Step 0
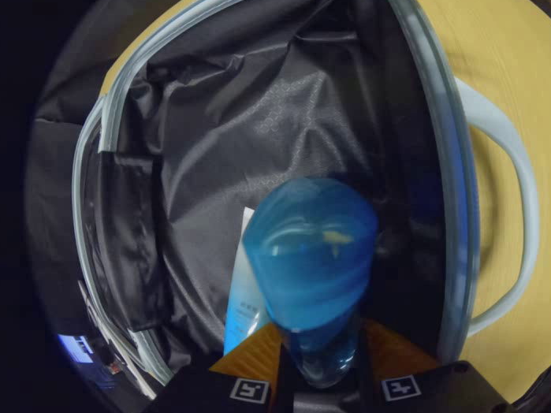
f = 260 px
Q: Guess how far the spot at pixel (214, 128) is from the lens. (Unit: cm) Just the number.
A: 18.3
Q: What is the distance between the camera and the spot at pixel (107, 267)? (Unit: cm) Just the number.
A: 19.0
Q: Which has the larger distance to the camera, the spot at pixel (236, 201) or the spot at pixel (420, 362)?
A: spot at pixel (236, 201)
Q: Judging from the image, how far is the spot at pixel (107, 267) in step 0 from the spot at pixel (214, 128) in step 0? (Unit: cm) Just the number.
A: 16.3
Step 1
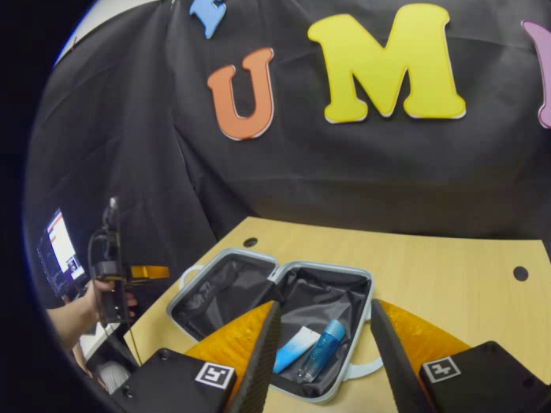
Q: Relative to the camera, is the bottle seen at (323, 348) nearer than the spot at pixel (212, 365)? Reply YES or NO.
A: NO
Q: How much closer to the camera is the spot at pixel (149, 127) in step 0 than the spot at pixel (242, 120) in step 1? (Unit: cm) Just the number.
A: 47.2
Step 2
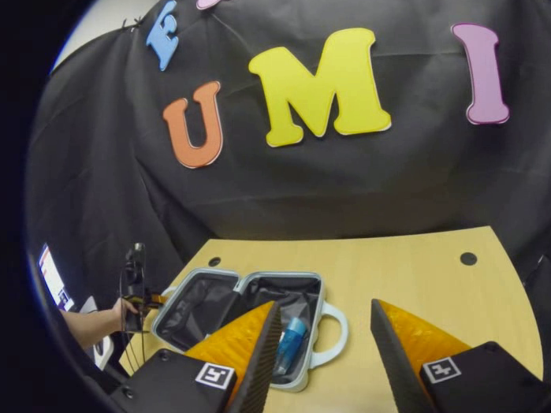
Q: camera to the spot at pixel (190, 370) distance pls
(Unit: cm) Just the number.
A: 7.2
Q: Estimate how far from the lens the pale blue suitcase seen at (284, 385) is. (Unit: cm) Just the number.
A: 36.8
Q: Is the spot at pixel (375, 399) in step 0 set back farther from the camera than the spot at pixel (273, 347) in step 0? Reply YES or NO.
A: NO
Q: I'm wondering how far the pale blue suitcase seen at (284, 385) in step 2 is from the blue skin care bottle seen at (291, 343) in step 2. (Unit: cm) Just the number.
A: 10.3
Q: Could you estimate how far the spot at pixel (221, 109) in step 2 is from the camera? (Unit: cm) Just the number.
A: 74.7
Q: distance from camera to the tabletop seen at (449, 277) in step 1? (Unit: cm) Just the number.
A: 45.9
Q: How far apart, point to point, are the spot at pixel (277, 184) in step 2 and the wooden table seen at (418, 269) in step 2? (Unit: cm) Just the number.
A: 50.3
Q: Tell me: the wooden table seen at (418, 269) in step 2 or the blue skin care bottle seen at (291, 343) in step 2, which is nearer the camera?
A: blue skin care bottle
